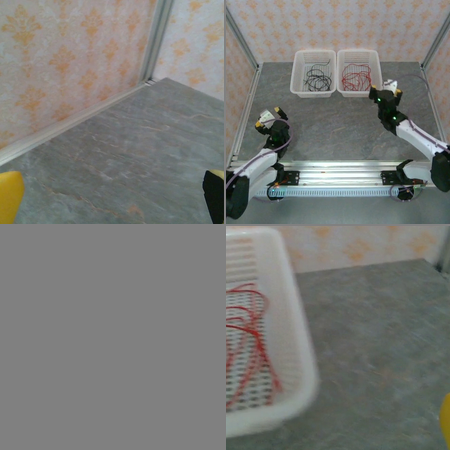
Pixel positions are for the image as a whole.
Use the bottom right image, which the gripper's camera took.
What forward distance along the gripper's axis separates the fingertips from the basket at (297, 342)? Give it in centimeters.
=> 15.9cm
Side offset from my fingertips to the basket at (297, 342)? Give it in centimeters.
=> Left by 1.0cm
